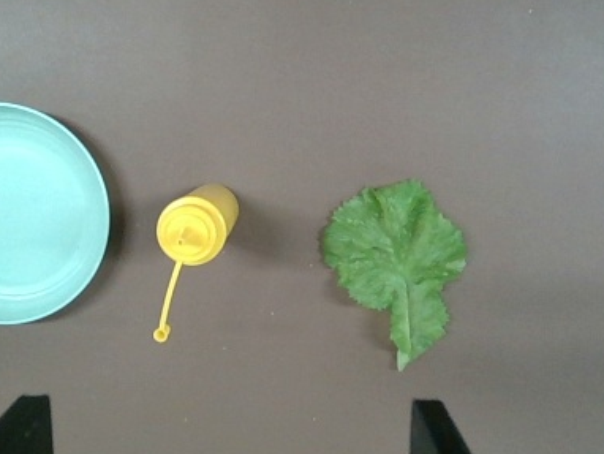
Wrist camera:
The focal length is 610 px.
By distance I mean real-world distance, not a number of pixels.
The distance from pixel (448,15) to pixel (565,190) is 189 mm.
In camera coordinates, pixel (415,89) has a depth of 541 mm.
Pixel (244,310) is at a depth of 573 mm.
Pixel (448,15) is at a depth of 531 mm.
Looking through the camera, pixel (326,162) is about 551 mm away.
